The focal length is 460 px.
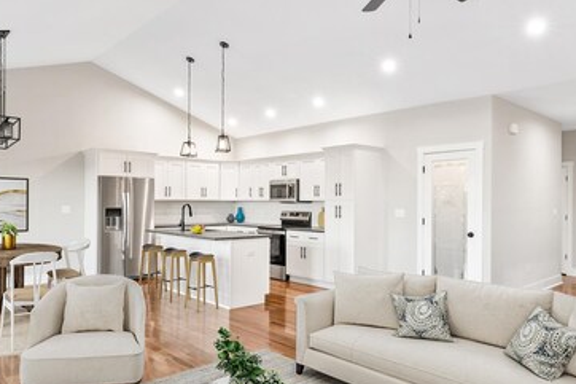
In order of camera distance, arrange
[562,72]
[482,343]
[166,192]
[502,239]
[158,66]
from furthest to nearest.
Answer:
[166,192], [158,66], [502,239], [562,72], [482,343]

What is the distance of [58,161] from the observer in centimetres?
765

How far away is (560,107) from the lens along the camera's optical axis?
6521 millimetres

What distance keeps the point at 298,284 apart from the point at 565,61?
16.1 ft

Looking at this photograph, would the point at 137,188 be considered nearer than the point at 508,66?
No

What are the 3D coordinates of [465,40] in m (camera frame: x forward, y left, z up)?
(4.86, -1.90, 1.60)

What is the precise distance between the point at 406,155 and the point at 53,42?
501 centimetres

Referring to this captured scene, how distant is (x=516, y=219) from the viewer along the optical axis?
6.38m

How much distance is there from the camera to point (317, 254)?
7.36 m

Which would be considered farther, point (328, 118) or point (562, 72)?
point (328, 118)

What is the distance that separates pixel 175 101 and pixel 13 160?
2848 millimetres

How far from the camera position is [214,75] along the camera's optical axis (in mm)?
7255

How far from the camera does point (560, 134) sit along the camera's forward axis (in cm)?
778

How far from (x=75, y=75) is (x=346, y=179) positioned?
4811mm

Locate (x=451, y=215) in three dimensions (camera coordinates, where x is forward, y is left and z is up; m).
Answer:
(6.22, -2.26, -0.34)

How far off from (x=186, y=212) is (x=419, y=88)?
522 cm

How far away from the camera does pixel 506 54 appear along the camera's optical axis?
4944mm

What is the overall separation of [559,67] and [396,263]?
11.1 feet

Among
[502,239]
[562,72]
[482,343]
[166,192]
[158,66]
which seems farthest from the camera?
[166,192]

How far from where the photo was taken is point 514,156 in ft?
20.9

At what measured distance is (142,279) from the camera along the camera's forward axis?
25.3ft

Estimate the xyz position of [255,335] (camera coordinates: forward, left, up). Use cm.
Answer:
(463, 32, -146)

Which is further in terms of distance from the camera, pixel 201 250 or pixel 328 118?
pixel 328 118
